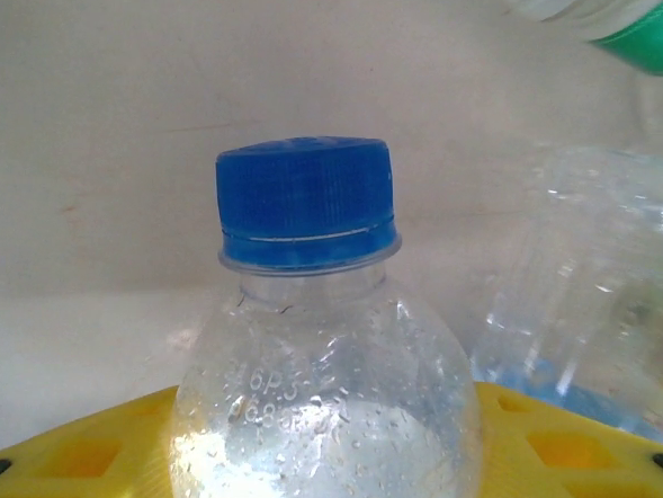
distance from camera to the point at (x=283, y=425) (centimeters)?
6.5cm

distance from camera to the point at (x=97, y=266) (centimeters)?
11.0cm

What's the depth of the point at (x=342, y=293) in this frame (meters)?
0.073m

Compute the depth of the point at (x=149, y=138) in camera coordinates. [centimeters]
10.2cm

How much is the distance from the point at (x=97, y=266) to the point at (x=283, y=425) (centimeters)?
7.2cm

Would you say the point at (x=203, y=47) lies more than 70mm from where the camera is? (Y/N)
Y

